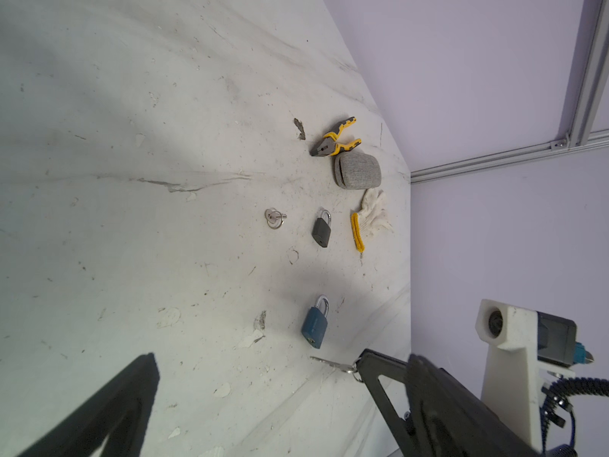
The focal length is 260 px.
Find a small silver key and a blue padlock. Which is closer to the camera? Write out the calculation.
Small silver key: at (332, 364), depth ≈ 37.1 cm
Blue padlock: at (314, 322), depth ≈ 32.7 cm
Comparison: 32.7 < 37.1
Answer: blue padlock
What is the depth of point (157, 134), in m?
0.206
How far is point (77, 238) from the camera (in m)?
0.160
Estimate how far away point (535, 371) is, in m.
0.173
